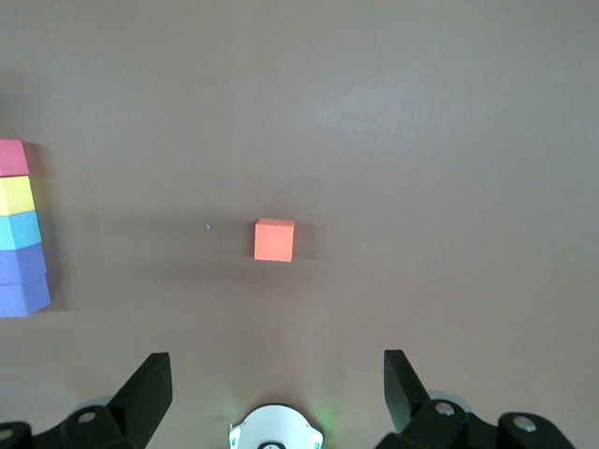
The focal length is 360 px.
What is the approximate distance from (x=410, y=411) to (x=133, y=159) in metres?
0.640

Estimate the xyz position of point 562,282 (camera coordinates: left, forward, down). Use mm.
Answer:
(-484, 664, 104)

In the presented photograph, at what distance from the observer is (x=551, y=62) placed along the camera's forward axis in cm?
58.9

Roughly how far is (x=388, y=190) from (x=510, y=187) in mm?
214

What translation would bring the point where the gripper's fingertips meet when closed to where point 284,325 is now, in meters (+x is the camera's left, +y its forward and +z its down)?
(0.021, 0.529, 0.130)

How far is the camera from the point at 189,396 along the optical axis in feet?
2.387

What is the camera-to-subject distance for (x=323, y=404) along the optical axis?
72.6cm

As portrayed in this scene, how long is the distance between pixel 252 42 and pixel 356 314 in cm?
51.3

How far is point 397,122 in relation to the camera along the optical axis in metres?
0.614

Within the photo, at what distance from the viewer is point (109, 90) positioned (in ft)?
2.003

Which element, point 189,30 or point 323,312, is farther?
point 323,312

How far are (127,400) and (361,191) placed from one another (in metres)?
0.561

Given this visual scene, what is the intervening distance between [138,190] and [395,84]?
0.483 m

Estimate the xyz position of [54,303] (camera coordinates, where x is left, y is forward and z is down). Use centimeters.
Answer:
(47.7, 69.3, 15.0)

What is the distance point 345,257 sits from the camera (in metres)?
0.664

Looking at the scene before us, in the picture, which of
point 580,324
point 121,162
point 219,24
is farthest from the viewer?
point 580,324

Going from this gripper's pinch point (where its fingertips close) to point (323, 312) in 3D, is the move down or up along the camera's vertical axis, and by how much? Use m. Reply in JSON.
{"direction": "down", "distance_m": 0.105}

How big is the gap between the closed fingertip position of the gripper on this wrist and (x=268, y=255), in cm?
44.3

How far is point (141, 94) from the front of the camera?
2.005ft

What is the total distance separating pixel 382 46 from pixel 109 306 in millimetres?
680

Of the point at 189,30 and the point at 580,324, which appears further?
the point at 580,324

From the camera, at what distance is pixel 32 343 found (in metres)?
0.710

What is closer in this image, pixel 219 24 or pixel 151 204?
pixel 219 24

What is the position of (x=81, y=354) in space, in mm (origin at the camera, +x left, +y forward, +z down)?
(437, 714, 257)

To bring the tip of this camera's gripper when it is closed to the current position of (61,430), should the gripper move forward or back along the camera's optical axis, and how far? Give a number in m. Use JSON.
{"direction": "back", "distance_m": 0.063}

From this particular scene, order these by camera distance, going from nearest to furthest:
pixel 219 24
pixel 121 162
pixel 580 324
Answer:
pixel 219 24, pixel 121 162, pixel 580 324

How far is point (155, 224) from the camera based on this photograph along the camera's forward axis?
65.7 cm
